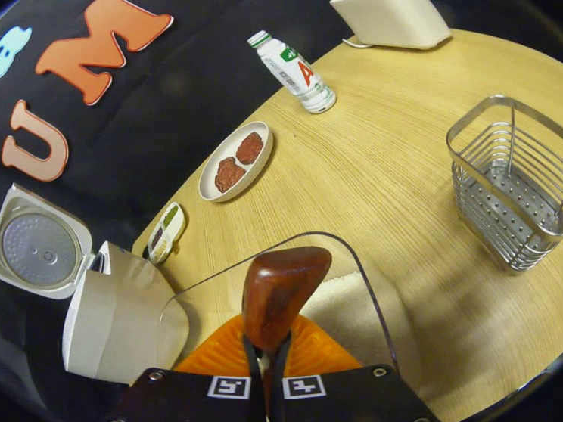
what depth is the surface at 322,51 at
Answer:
It's 588 mm away.
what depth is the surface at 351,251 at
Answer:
It's 234 mm away.
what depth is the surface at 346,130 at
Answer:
It's 333 mm away.
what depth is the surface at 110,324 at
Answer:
It's 209 mm away.
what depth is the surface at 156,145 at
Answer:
It's 649 mm away.
